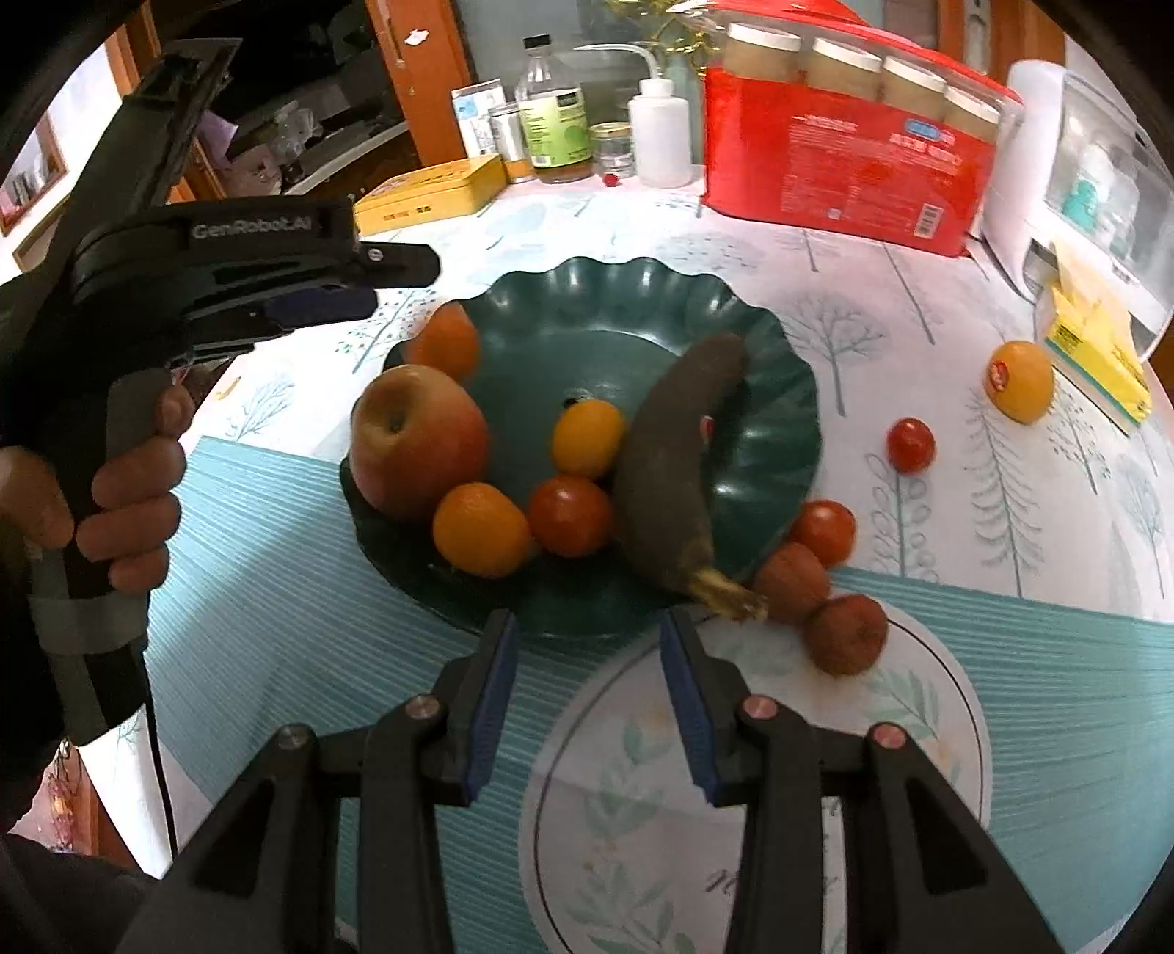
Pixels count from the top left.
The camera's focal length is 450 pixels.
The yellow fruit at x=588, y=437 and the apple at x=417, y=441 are 3 inches apart.
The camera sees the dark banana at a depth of 6 inches.
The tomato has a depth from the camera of 7 inches.
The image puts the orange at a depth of 8 inches.
